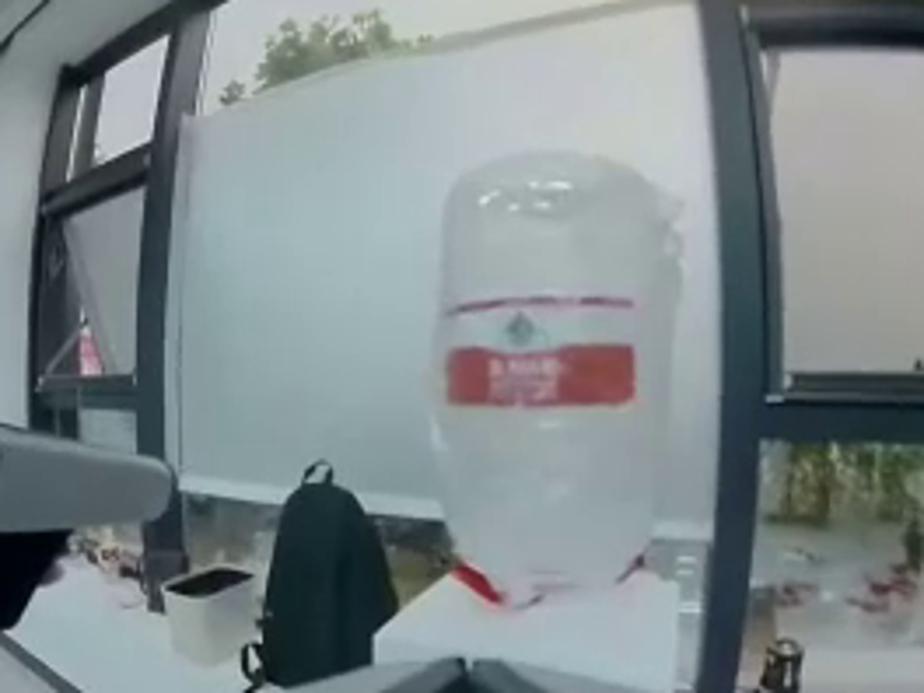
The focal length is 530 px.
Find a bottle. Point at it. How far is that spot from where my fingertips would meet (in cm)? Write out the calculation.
Where the fingertips would meet: pixel (442, 650), depth ≈ 10.7 cm
Bottle: pixel (558, 285), depth ≈ 46.8 cm
Ahead = object depth − fingertip depth = 46.8 − 10.7 = 36.1 cm
Right of the fingertips ≈ 8.2 cm
Down from the fingertips ≈ -15.8 cm
Total distance = √(ahead² + right² + down²) = √(36.1² + 8.2² + (-15.8)²) = 40.3 cm
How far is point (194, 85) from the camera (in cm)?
157.0
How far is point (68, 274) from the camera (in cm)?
190.5
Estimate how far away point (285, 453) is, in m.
1.44
